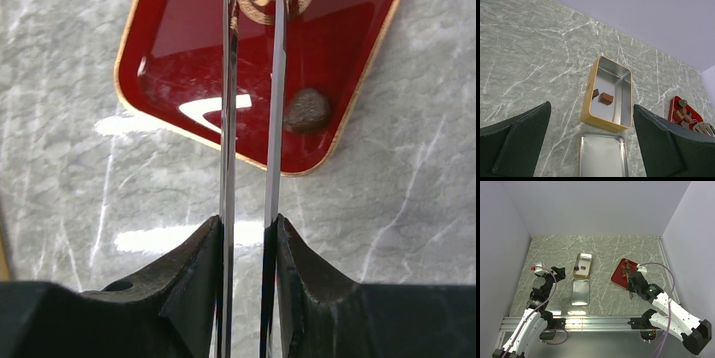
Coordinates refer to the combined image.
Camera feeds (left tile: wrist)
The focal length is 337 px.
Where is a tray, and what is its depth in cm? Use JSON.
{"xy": [194, 65], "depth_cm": 25.0}
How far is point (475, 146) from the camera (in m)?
0.22
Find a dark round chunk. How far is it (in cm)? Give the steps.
Location: (308, 111)
Endpoints: (306, 88), (306, 134)
Apparent size = 134 − 88 = 46 px
Physical size ≈ 3.0 cm
Depth = focal length × physical size ÷ apparent size = 337 × 3.0 ÷ 46 = 22.0 cm
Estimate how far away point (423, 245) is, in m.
0.24
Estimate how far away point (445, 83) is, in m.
0.22
